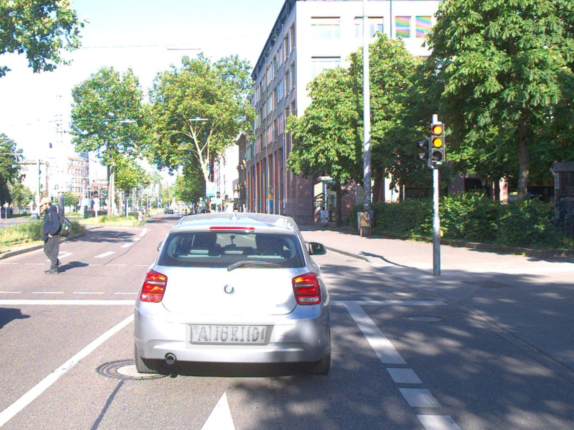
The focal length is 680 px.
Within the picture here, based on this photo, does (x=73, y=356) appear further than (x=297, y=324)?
Yes

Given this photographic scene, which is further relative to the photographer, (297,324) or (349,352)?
(349,352)

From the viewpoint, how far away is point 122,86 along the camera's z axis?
58586 mm

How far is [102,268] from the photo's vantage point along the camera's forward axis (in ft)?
54.6

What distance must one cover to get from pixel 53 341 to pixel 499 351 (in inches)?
190

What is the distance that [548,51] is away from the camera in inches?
799

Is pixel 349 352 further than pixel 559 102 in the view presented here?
No

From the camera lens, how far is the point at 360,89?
39.2 meters

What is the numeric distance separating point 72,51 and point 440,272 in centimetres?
1126

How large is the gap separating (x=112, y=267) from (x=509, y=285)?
9.35 metres

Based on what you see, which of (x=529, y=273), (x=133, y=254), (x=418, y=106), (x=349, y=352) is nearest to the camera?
(x=349, y=352)

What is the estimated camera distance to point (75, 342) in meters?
7.36

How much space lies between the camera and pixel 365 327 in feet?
28.4

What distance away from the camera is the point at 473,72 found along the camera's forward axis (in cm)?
2103

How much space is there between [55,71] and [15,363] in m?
14.9

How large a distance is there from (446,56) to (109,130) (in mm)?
41566

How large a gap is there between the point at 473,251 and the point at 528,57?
5.71 metres

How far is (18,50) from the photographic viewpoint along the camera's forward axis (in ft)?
62.3

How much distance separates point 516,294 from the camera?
472 inches

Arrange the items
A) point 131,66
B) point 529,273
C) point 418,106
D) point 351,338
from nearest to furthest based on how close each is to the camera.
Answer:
point 351,338 < point 529,273 < point 418,106 < point 131,66

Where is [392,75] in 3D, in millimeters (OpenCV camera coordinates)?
(5753, -7341, 37801)

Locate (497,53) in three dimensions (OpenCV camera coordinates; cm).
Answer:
(649, -479, 2147)

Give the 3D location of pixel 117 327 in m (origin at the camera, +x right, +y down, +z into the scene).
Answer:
(-2.07, 1.32, 8.26)
